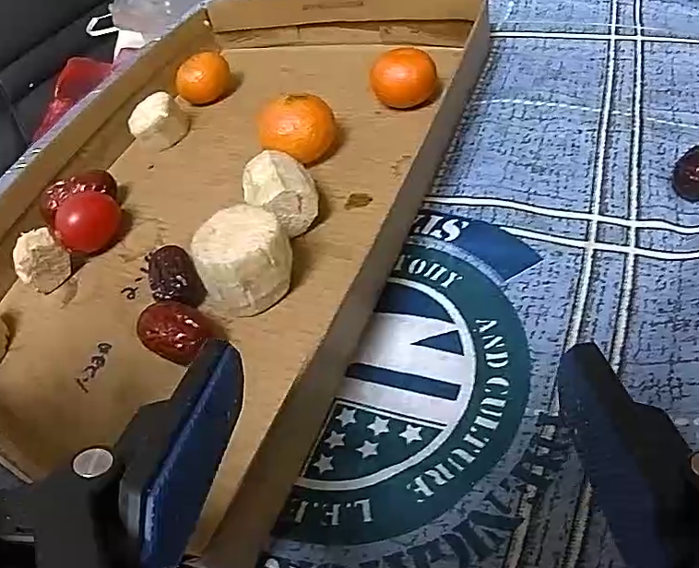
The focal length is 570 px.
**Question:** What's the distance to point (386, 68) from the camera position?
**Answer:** I'd say 10 in.

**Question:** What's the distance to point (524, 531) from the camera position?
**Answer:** I'd say 6 in.

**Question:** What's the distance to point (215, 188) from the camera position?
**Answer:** I'd say 11 in.

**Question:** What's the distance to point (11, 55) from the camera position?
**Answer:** I'd say 35 in.

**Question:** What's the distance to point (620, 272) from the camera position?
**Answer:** I'd say 7 in.

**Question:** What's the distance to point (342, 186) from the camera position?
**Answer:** I'd say 10 in.

